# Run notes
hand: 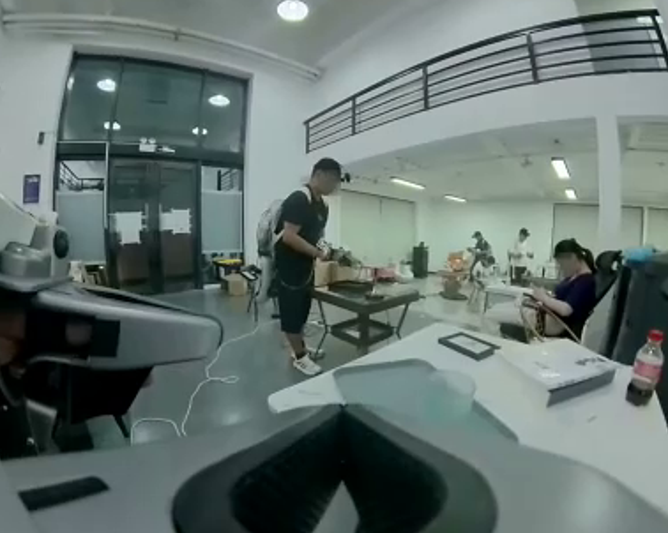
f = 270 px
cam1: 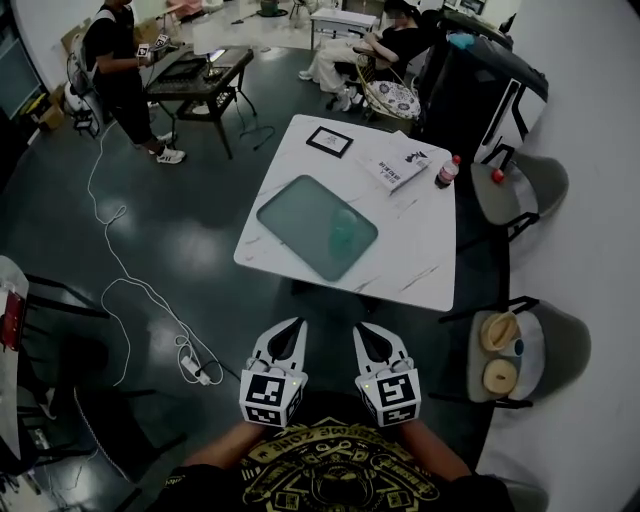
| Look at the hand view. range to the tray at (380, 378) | 0.57 meters |
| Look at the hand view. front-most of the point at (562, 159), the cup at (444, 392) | the cup at (444, 392) |
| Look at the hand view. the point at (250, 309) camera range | 3.73 meters |
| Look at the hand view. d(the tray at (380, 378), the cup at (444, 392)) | 0.23 meters |
